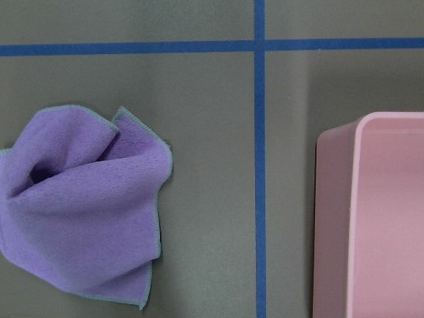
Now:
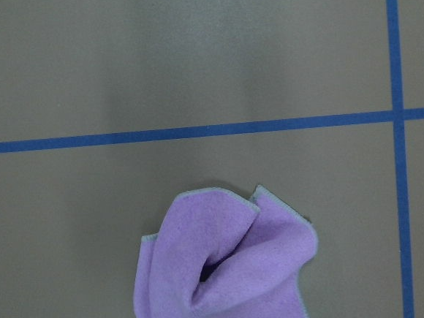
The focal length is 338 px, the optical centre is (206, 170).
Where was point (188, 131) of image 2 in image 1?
[53, 47]
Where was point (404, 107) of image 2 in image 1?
[265, 38]
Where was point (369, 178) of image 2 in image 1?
[229, 105]
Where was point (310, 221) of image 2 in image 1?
[169, 144]
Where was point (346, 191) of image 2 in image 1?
[206, 117]
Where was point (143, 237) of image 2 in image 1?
[0, 151]
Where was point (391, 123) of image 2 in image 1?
[252, 52]
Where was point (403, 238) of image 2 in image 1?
[258, 166]
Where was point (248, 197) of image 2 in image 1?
[111, 118]
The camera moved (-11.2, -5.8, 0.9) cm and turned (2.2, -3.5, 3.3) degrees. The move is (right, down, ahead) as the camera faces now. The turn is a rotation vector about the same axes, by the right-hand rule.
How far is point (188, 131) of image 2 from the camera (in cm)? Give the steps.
Match in image 1: (53, 47)
Lens distortion: small
Without the rotation = (53, 47) rotated by (-2.2, 3.5, -3.3) degrees = (73, 72)
Disparity in x = 73 - 188 = -115 px
Pixels from centre = 73 - 206 = -133 px
Depth = (focal length · move right - pixels from centre · move ahead) / disparity = (338 · (-11.2) - (-133) · 0.9) / (-115) = (-3785.6 - (-119.7)) / (-115) = -3665.9 / (-115) = 31.9 cm
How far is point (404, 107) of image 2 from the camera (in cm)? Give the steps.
Match in image 1: (265, 38)
Lens distortion: small
Without the rotation = (265, 38) rotated by (-2.2, 3.5, -3.3) degrees = (278, 48)
Disparity in x = 278 - 404 = -126 px
Pixels from centre = 278 - 206 = 72 px
Depth = (focal length · move right - pixels from centre · move ahead) / disparity = (338 · (-11.2) - 72 · 0.9) / (-126) = (-3785.6 - 64.8) / (-126) = -3850.4 / (-126) = 30.6 cm
